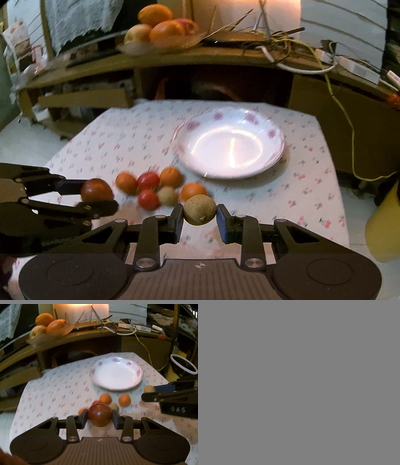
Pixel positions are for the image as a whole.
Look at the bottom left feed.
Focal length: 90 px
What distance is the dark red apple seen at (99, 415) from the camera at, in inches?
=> I'd say 5.5 inches.
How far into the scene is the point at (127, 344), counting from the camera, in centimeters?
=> I'd say 42.8 centimeters.
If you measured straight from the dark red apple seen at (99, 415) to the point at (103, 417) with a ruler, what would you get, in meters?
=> About 0.007 meters.
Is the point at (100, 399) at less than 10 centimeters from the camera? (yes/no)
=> no
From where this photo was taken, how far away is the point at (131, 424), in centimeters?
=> It's 8.5 centimeters away.
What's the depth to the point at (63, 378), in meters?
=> Around 0.330 meters.
